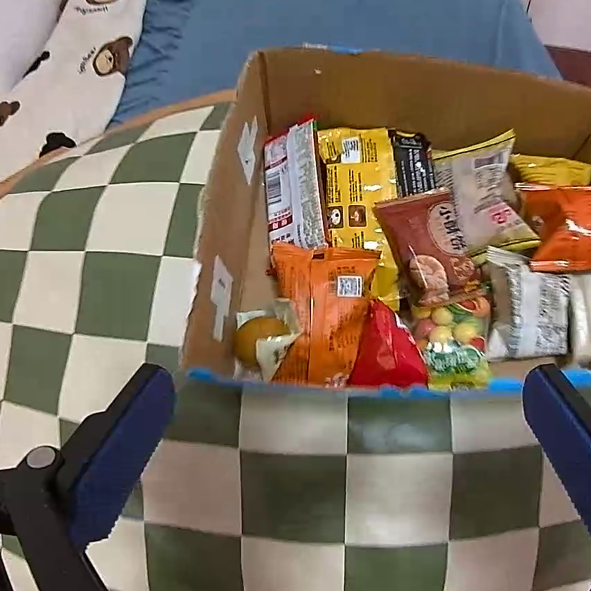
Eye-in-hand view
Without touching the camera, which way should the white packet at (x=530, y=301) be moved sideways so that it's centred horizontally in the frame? left
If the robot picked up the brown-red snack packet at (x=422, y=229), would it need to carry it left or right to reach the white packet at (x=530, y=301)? right
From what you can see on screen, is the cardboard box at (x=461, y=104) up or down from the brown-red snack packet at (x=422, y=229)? up
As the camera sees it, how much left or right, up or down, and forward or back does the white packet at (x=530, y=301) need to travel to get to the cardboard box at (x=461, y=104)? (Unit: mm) left: 38; up: 168; forward: 58
